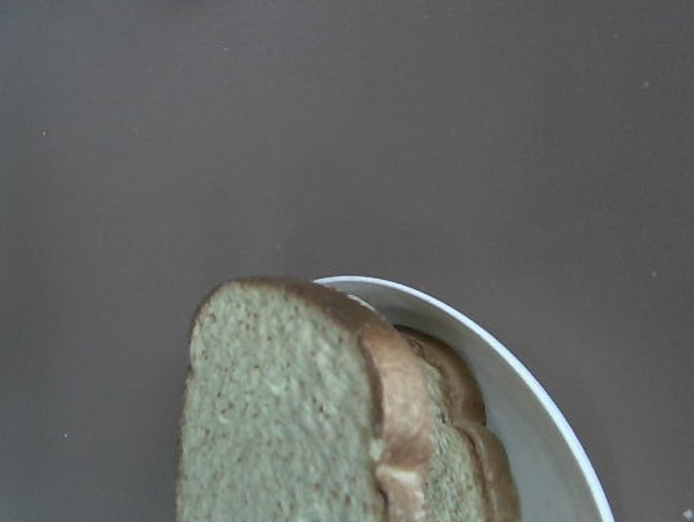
<question>Could you estimate how far the surface at 354,304 is from the camera? Use a full sentence.</question>
<answer>The z-distance from the camera to the surface at 354,304 is 16.9 centimeters.</answer>
<question>For this image, is the surface at 162,330 less than 70 centimeters away from the camera? Reply YES or NO.</question>
<answer>YES.</answer>
<question>Need depth of the surface at 678,494 from the camera. Use a full sentence.</question>
<answer>The distance from the camera to the surface at 678,494 is 19.2 centimeters.</answer>
<question>How far from the surface at 0,126 is the surface at 8,127? Reply in plain English.</question>
<answer>Straight-line distance, the surface at 8,127 to the surface at 0,126: 1.9 centimeters.</answer>
<question>The surface at 0,126 is less than 40 centimeters from camera, true? Reply YES or NO.</question>
<answer>NO.</answer>
<question>The surface at 8,127 or the surface at 83,6, farther from camera? Use a full sentence.</question>
<answer>Between the surface at 8,127 and the surface at 83,6, the greater distance from the camera belongs to the surface at 8,127.</answer>
<question>Let me check the distance from the surface at 162,330 to the surface at 612,229. Use a full sentence.</question>
<answer>The distance of the surface at 162,330 from the surface at 612,229 is about 26.3 centimeters.</answer>
<question>i need the depth for the surface at 612,229
Use a full sentence.</question>
<answer>The surface at 612,229 has a depth from the camera of 20.7 centimeters.</answer>
